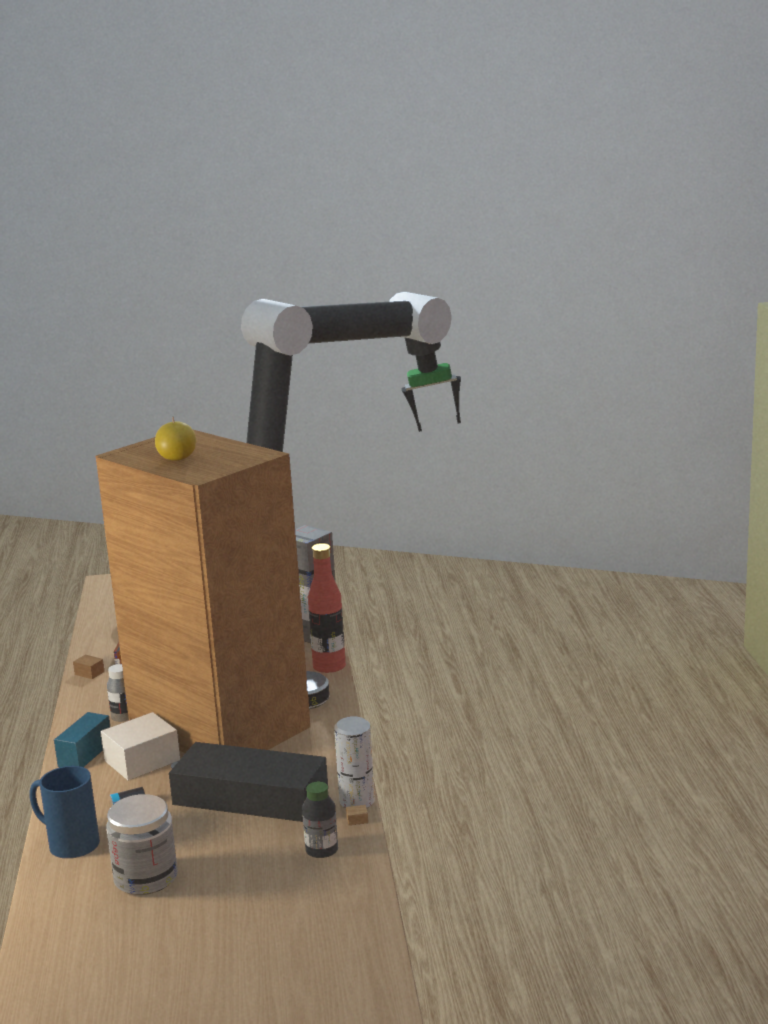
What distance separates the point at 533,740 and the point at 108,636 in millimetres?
1658

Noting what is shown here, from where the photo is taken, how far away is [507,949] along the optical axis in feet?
10.349

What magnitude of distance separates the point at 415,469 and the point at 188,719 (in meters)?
3.106

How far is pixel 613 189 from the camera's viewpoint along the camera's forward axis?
4.680 m

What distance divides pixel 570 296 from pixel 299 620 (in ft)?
9.322

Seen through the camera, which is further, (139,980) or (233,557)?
(233,557)

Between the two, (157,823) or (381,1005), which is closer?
(381,1005)

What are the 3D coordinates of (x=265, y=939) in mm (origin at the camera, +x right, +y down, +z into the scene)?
(-153, 553, 1827)

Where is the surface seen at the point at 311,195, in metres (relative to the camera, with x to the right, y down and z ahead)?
(-0.260, -1.135, 5.067)

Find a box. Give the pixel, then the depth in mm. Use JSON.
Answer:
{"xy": [245, 780], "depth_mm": 2092}

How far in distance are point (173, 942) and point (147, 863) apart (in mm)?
124

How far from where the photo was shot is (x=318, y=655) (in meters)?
2.532

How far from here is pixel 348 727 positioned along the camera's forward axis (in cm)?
206.9

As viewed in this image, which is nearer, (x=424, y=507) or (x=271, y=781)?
(x=271, y=781)

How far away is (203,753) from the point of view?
2.174 meters

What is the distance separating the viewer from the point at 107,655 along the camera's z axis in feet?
8.704

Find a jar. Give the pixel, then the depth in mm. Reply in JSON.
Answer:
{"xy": [141, 844], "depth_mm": 1898}

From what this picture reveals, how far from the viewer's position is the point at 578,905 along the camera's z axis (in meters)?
3.292

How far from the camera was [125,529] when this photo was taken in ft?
7.296
